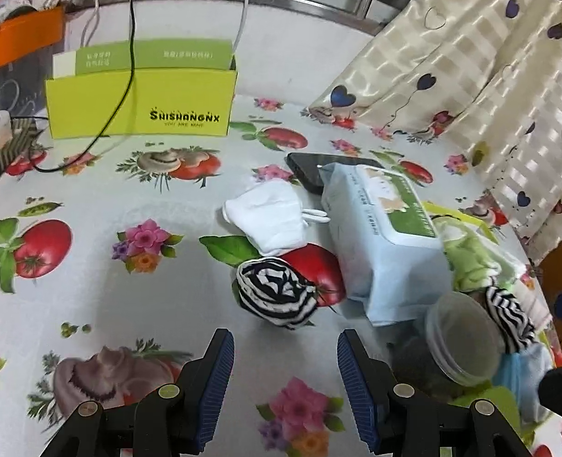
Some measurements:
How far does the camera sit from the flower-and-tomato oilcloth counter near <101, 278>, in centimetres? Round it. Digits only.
18

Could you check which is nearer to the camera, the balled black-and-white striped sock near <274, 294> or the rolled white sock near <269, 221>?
balled black-and-white striped sock

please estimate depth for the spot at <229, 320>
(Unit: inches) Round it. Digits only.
7

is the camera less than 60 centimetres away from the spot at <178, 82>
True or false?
true

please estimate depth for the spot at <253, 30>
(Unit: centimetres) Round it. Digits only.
42

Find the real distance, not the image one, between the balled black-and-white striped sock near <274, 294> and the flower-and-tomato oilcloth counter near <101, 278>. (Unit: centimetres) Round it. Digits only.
13

